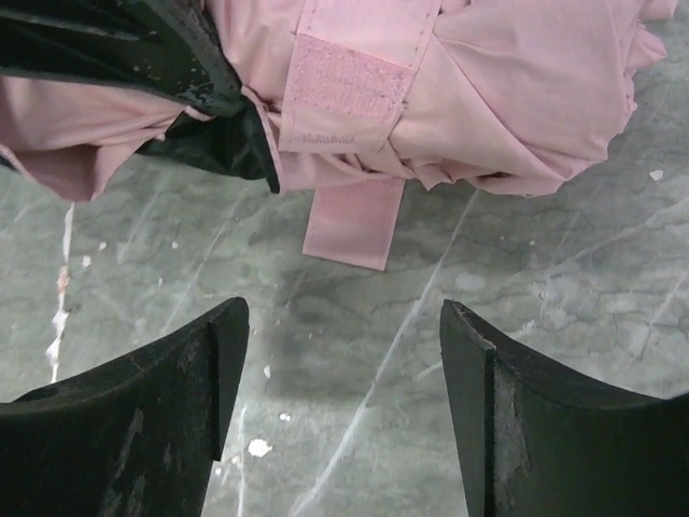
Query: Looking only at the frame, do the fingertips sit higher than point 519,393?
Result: yes
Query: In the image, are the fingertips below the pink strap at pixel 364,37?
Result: yes
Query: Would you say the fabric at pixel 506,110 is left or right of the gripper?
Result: right
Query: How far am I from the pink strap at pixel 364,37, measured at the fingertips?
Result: about 8.1cm
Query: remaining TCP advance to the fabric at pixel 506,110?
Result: about 2.2cm
